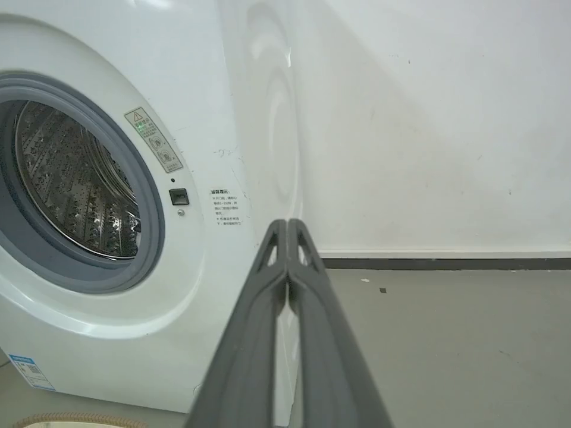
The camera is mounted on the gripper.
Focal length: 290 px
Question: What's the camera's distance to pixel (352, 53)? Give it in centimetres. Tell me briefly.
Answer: About 70.8 cm.

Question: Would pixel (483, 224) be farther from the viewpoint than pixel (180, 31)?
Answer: Yes.

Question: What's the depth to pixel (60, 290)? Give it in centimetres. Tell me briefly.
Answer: It's roughly 50.1 cm from the lens.

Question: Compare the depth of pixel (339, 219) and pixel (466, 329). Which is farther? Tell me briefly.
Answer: Pixel (339, 219) is the farther one.

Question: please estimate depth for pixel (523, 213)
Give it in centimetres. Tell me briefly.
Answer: About 80.8 cm.

